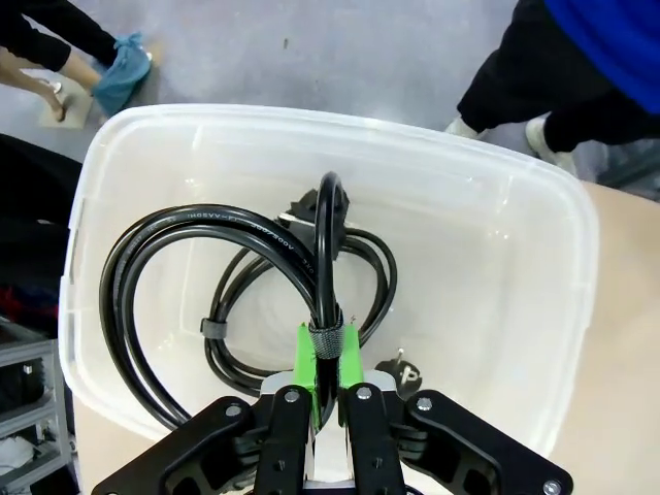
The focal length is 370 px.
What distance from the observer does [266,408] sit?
10.5 centimetres

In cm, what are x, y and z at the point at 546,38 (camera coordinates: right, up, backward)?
(31.8, 31.6, -41.6)

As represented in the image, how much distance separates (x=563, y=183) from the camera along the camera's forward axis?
18.1 cm

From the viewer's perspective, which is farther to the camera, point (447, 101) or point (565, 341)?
point (447, 101)

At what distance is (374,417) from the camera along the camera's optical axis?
0.313ft

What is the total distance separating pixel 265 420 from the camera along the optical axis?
10.1 centimetres

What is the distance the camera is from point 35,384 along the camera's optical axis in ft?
3.646

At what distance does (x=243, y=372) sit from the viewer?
29.0cm

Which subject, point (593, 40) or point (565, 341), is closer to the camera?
point (565, 341)

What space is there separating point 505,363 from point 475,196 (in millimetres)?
124

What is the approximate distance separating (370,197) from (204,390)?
216mm

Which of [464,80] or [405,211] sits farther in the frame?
[464,80]

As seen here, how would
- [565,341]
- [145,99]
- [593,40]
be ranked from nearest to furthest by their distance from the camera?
[565,341], [593,40], [145,99]

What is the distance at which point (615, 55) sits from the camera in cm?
32.3

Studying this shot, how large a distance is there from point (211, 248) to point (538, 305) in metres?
0.259

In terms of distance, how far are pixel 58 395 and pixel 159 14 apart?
68.43 inches

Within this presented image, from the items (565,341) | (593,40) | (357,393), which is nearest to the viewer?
(357,393)

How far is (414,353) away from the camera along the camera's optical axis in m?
0.290

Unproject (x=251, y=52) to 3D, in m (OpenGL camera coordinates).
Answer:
(-0.302, 0.785, -1.284)

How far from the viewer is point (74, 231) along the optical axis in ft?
0.688

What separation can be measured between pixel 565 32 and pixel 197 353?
0.589 meters

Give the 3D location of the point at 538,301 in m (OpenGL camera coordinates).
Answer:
(0.137, -0.031, -0.217)

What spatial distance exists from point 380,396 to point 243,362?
0.221m
